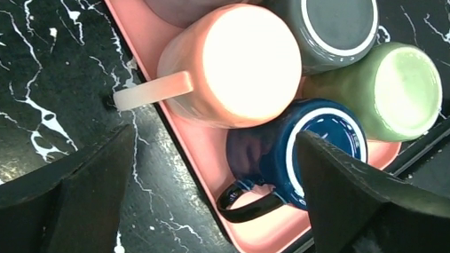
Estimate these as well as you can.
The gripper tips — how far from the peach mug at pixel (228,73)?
roughly 7.4 cm

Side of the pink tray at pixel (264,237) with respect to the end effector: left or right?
right

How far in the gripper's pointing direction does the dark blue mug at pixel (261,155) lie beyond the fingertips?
roughly 4.7 cm

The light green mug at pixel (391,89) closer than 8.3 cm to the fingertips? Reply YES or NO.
NO

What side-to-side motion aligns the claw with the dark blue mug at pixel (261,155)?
3.1 cm right

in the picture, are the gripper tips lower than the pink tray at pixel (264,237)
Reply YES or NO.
NO

